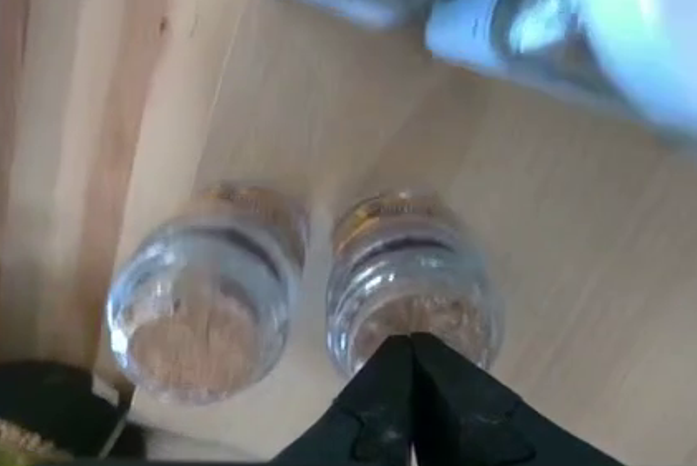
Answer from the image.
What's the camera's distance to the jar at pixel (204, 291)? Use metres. I'd estimate 0.105 metres.
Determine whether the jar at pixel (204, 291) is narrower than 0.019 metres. No
